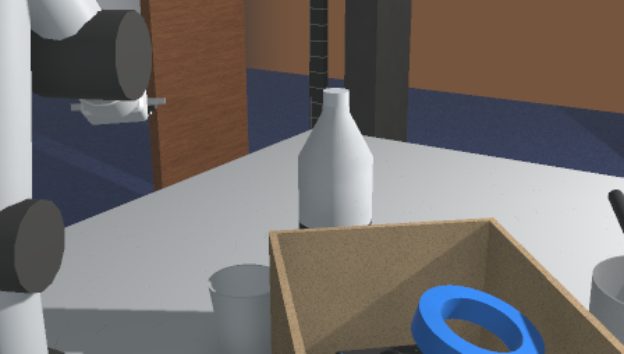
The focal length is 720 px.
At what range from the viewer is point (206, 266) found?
3.612ft

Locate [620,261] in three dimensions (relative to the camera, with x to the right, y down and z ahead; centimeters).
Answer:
(39.1, 10.7, 90.4)

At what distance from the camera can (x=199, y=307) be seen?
0.983 metres

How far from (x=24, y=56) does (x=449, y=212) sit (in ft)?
2.712

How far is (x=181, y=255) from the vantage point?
1.139m

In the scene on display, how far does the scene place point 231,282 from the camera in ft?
2.916

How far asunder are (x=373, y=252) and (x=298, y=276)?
3.49 inches

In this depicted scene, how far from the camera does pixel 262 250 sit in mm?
1158

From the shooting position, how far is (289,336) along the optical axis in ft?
2.006

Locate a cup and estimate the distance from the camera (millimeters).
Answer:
(243, 314), 820 millimeters

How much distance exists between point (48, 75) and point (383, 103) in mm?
1678

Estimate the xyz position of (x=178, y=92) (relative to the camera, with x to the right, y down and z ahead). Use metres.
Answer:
(-0.417, -0.264, 2.275)

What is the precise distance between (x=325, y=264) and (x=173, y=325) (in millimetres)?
250

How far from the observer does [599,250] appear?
1.150 metres

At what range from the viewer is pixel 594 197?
4.535 ft
